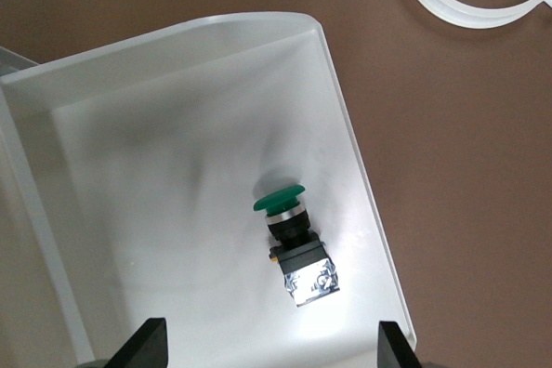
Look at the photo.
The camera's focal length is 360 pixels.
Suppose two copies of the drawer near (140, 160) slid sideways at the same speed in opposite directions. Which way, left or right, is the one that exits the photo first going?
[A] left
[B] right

A

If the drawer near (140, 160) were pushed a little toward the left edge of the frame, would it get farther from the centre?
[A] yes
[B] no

A

